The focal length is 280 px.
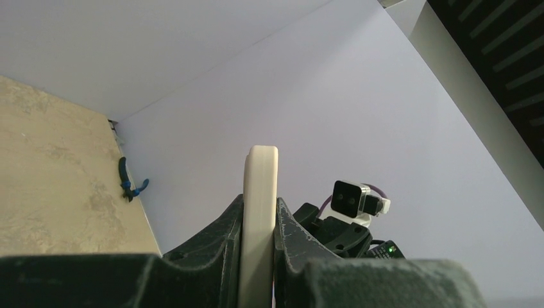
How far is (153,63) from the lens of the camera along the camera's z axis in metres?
0.754

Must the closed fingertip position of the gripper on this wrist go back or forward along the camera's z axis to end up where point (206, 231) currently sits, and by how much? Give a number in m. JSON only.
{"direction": "back", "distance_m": 0.054}

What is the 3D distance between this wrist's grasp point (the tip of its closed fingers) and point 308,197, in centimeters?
66.5

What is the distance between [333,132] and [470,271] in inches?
20.17

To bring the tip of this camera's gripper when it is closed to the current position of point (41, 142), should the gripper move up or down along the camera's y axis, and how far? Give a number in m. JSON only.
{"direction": "up", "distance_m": 0.053}

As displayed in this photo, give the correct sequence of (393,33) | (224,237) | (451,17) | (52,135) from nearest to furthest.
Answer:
(224,237) → (52,135) → (393,33) → (451,17)

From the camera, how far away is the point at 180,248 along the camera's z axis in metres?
0.080

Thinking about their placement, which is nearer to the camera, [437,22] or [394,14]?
[394,14]

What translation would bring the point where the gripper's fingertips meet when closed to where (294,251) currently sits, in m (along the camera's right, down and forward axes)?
(0.013, 0.002, -0.071)

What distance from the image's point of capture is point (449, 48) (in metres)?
2.462

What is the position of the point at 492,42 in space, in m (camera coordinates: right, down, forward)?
(1.721, -0.910, 2.169)

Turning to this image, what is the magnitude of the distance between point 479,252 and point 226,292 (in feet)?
2.853

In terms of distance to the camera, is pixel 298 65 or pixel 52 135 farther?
pixel 298 65

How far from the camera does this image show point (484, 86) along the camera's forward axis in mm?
2373

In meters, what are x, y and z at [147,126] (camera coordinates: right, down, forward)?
(-0.427, -0.098, 0.908)

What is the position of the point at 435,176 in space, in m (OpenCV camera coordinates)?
(0.441, 0.056, 0.758)

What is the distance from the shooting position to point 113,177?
2.446 ft

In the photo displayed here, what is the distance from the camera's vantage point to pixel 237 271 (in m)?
0.096

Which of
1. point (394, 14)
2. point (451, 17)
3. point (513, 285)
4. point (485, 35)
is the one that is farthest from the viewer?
point (451, 17)

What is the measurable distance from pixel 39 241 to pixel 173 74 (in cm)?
54.9

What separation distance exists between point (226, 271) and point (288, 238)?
0.073ft

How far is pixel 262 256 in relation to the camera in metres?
0.101

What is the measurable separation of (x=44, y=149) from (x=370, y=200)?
25.93 inches

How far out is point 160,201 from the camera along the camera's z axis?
2.819 ft

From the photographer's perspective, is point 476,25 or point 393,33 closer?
point 393,33

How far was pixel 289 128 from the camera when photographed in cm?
84.0

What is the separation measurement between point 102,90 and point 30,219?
15.96 inches
